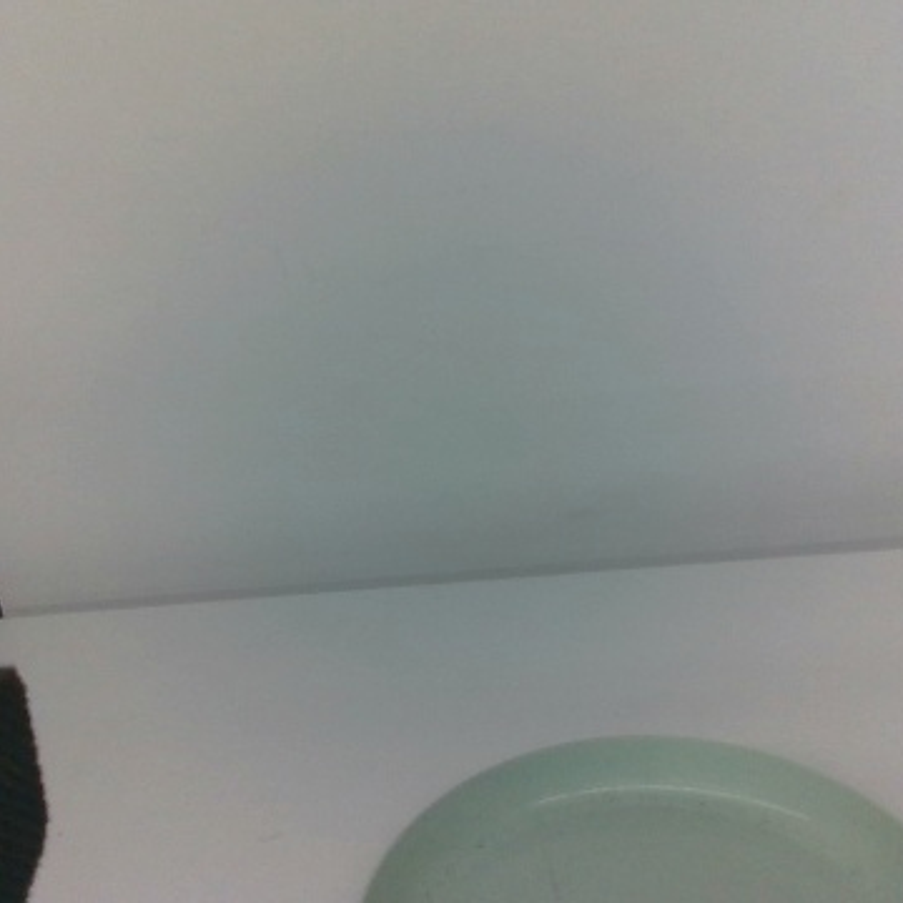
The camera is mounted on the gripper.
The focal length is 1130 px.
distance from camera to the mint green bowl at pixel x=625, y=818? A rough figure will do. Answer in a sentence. The depth at the mint green bowl is 0.41 meters.
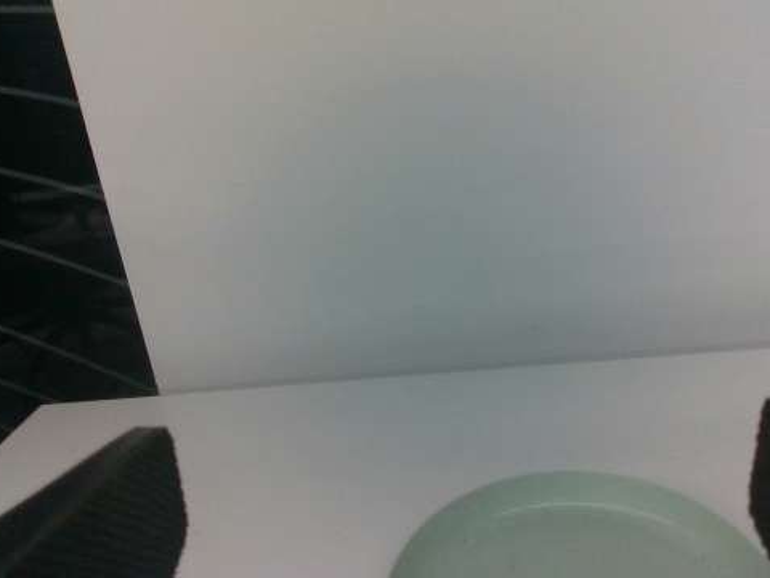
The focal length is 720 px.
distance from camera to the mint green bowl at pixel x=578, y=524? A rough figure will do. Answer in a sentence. The depth at the mint green bowl is 0.41 meters.
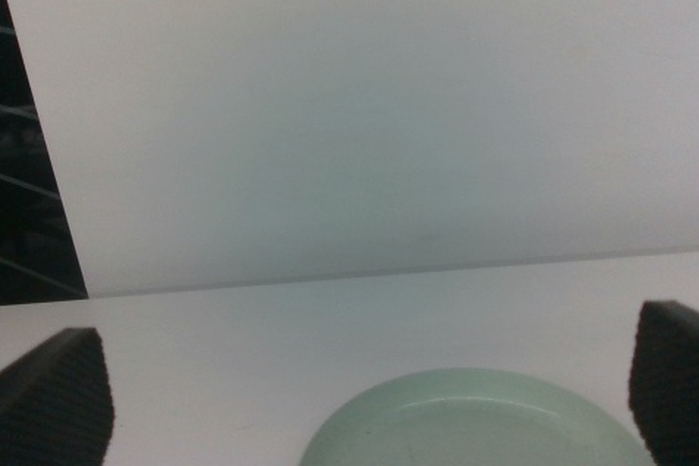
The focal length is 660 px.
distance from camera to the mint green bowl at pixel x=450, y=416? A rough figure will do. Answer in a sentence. The depth at the mint green bowl is 0.41 meters.
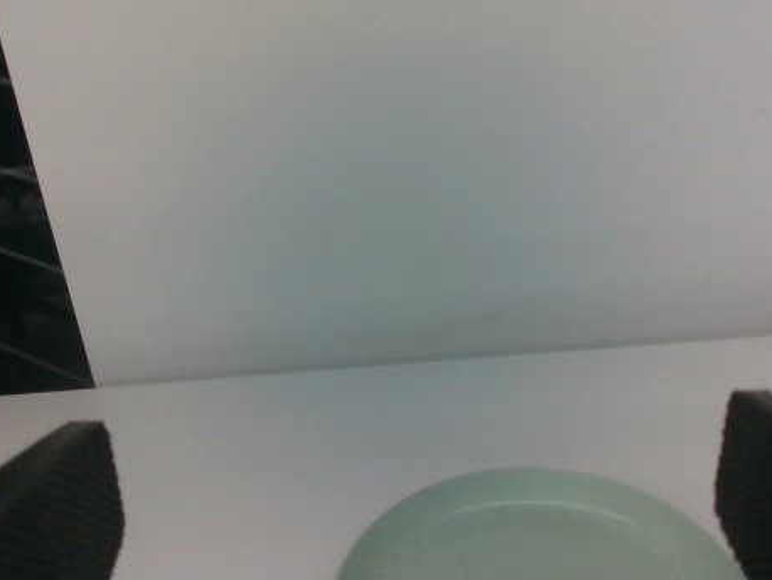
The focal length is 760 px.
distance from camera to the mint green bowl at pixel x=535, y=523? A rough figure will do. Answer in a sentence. The depth at the mint green bowl is 0.41 meters.
